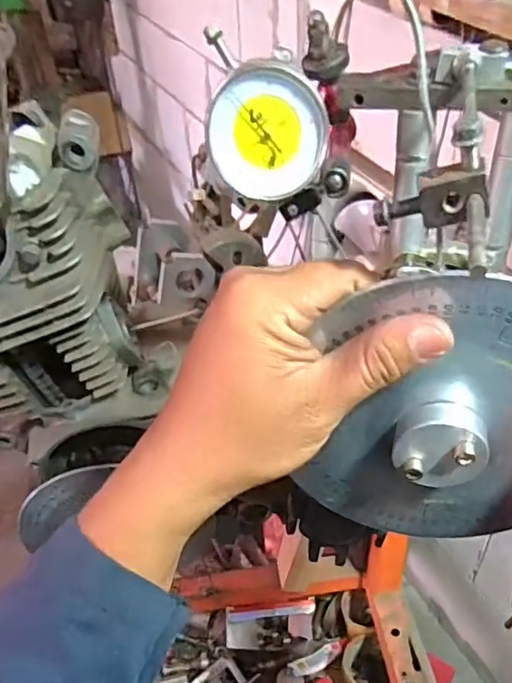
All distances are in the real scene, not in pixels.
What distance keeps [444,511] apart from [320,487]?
69 millimetres

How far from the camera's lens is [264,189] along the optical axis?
0.318 m

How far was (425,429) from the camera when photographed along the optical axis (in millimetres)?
262

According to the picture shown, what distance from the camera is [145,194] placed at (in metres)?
2.672

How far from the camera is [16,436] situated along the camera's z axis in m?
0.541

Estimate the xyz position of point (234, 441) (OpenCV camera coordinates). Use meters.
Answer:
(-0.008, 0.043, 0.242)

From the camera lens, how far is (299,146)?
30.9 cm

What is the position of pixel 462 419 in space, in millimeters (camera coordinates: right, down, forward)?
(94, 37, 259)

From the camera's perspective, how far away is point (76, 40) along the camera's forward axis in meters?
2.434

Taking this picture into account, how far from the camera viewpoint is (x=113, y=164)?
2.623 metres

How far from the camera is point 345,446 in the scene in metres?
0.286

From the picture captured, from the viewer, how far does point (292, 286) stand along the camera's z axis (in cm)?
23.3

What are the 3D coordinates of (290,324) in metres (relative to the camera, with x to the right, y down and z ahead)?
(0.015, -0.003, 0.235)
